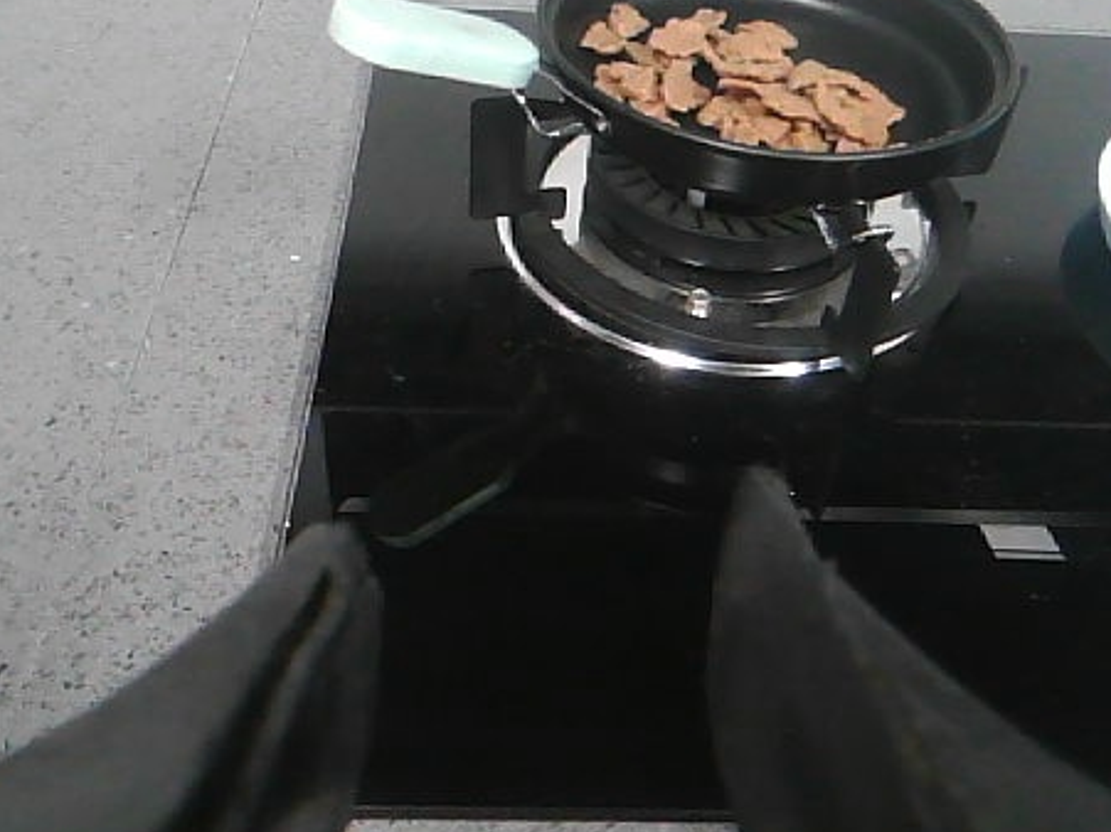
Of the pale handle at (400, 35) and the black frying pan at (865, 11), the one with the larger depth is the black frying pan.
The maximum extent of the pale handle at (400, 35) is roughly 6.3 centimetres.
